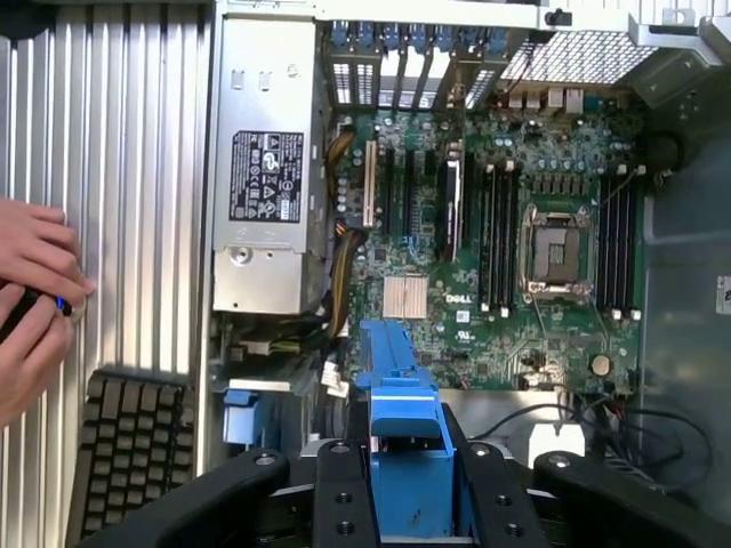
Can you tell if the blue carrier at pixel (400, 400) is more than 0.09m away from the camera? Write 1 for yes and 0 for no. 1
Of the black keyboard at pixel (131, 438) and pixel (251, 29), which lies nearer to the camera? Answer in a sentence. Between pixel (251, 29) and the black keyboard at pixel (131, 438), the nearer to the camera turns out to be pixel (251, 29).
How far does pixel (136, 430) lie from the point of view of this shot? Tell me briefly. The distance from the camera to pixel (136, 430) is 0.461m.
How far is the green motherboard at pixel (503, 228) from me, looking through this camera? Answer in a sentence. The green motherboard at pixel (503, 228) appears at a camera distance of 0.460m.
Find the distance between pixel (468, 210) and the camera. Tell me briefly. In camera coordinates, pixel (468, 210) has a depth of 0.459m.
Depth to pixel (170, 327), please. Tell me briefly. The estimated depth of pixel (170, 327) from the camera is 0.490m.
